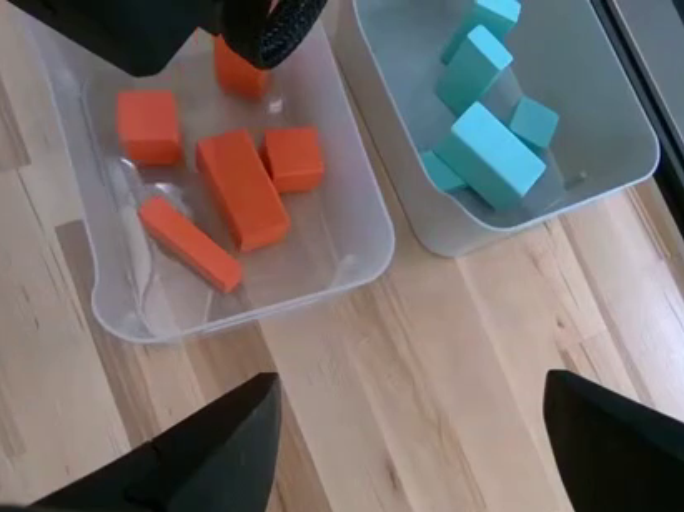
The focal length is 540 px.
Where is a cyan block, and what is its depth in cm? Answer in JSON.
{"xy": [481, 150], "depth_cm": 32.7}
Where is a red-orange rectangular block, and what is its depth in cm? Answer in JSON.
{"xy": [245, 193], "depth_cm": 29.8}
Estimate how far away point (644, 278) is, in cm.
39.6
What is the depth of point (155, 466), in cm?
6.7
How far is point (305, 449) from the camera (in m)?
0.31
